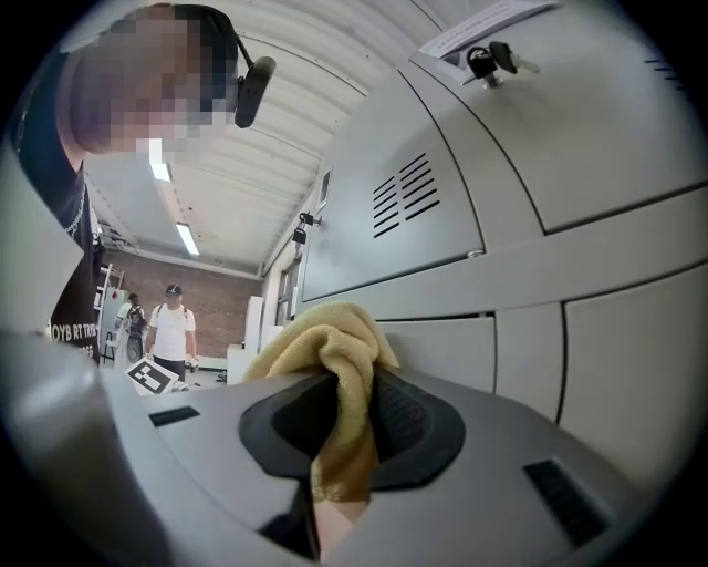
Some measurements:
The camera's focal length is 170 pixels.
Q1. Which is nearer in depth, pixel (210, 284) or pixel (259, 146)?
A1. pixel (259, 146)

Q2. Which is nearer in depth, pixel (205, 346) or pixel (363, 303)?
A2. pixel (363, 303)

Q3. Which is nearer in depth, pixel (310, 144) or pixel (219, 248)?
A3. pixel (310, 144)

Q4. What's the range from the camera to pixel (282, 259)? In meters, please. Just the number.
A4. 3.24

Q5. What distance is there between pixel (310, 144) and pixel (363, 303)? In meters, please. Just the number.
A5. 1.82

